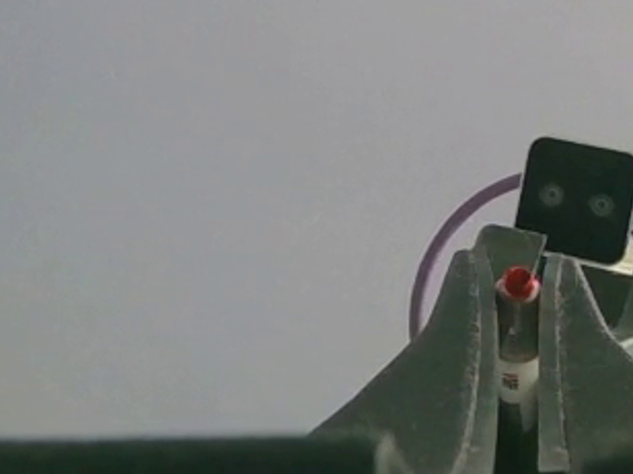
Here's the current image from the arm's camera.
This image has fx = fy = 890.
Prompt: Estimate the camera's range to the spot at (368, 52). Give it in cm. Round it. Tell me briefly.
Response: The camera is separated from the spot at (368, 52) by 84 centimeters.

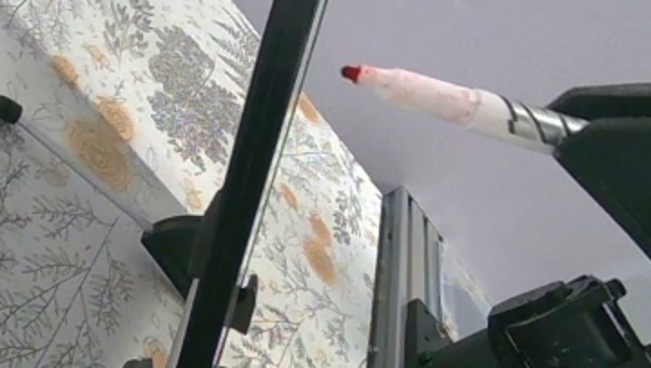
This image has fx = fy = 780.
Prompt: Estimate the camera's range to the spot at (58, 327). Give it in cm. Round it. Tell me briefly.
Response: The camera is separated from the spot at (58, 327) by 31 centimeters.

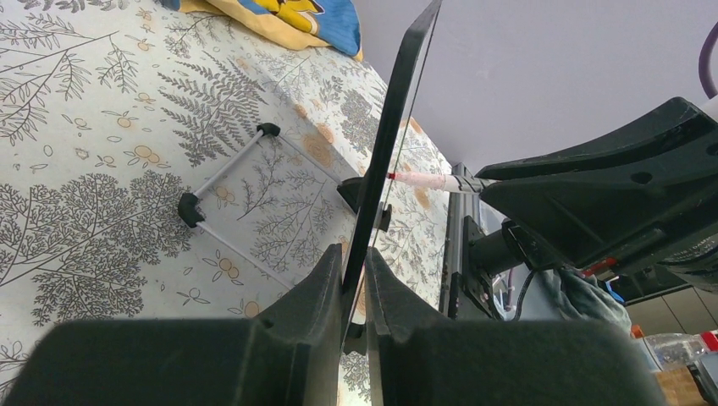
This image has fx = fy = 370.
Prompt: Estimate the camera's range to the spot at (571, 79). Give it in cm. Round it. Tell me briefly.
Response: The camera is separated from the spot at (571, 79) by 70 centimeters.

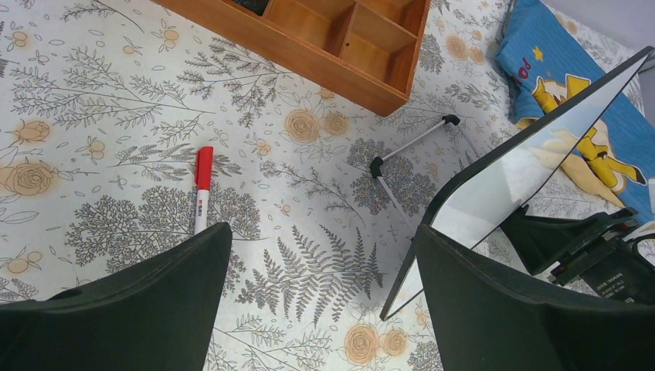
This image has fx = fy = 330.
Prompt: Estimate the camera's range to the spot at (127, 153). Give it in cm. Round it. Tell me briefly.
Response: The camera is separated from the spot at (127, 153) by 29 centimeters.

